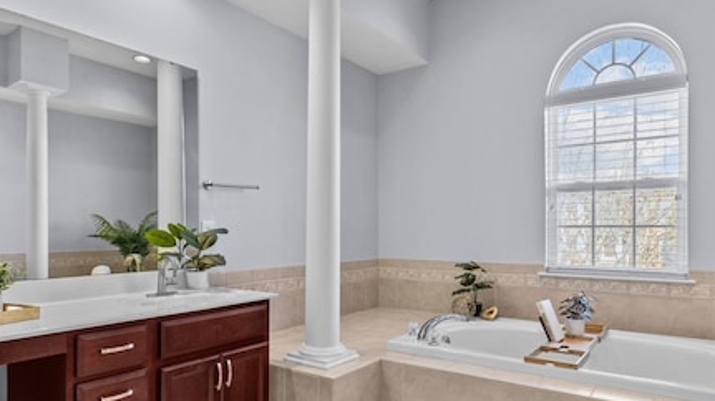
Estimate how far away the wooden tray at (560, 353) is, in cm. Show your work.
Edges: (526, 355), (589, 355)
Real size ≈ 32.9 cm
Apparent size = 589 - 526 = 63 px
Focal length ≈ 490 px
Depth = focal length · real size / apparent size = 490 · 32.9 / 63 = 255.9 cm
